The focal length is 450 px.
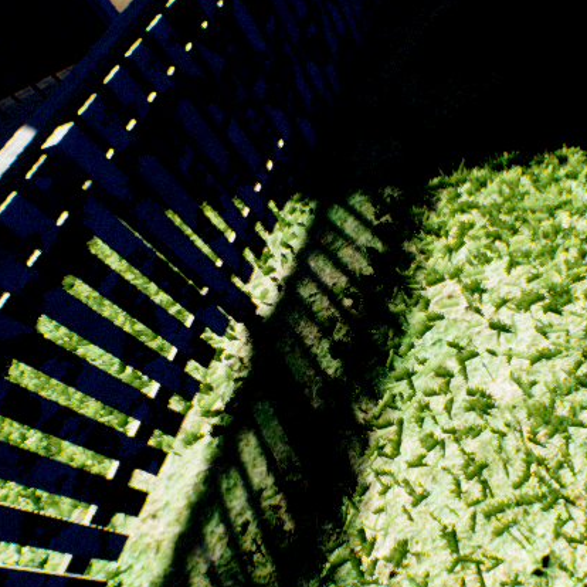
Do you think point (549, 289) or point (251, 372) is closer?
point (549, 289)

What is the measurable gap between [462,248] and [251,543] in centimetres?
180

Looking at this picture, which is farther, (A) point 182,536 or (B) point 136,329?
(B) point 136,329

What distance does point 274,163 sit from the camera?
3.13m

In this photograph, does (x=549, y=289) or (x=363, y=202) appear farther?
(x=363, y=202)

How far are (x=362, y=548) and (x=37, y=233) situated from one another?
1799 mm

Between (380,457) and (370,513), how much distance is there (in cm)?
24

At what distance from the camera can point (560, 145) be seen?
7.96 ft

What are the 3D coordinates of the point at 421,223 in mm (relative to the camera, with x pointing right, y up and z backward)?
(741, 392, -2575)

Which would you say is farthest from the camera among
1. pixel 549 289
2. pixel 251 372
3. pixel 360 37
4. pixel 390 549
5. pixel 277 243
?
pixel 360 37

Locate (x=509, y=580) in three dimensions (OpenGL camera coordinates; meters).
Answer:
(0.73, -0.97, -1.39)

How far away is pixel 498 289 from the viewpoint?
6.97 feet

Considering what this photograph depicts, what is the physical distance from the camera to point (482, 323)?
2.05 metres

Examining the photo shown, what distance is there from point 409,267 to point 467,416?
944mm

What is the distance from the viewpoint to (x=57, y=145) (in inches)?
79.6

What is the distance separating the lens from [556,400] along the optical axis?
1.70 m

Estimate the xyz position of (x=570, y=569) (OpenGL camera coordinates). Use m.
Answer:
(0.87, -0.87, -1.28)

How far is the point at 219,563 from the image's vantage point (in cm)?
204

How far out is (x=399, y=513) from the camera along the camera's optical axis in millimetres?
1734

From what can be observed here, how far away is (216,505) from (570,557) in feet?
5.21

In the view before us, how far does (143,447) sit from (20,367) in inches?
88.9

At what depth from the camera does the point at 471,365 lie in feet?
6.47

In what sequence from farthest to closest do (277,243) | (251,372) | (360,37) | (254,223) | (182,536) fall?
1. (360,37)
2. (277,243)
3. (254,223)
4. (251,372)
5. (182,536)
